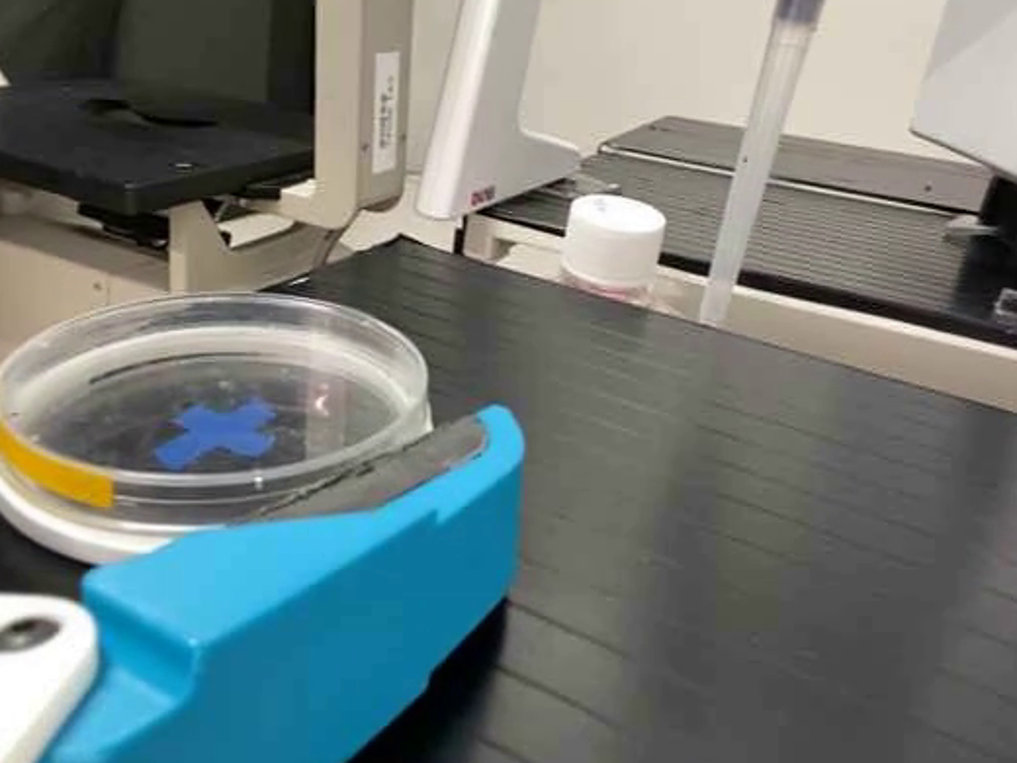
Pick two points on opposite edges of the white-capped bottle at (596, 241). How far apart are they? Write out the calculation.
True size: about 3.9 cm
Opposite edges: (564, 233), (657, 257)
Size in pixels = sqrt((657 - 564)^2 + (257 - 233)^2) = 96 px
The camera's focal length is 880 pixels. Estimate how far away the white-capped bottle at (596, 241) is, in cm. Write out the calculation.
Distance = focal length * true size / size in pixels = 880 * 3.9 / 96 = 35.8 cm
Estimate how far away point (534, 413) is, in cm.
25.2
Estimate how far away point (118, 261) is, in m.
0.437
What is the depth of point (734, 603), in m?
0.183
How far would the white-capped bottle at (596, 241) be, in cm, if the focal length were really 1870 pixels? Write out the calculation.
Distance = focal length * true size / size in pixels = 1870 * 3.9 / 96 = 76.0 cm
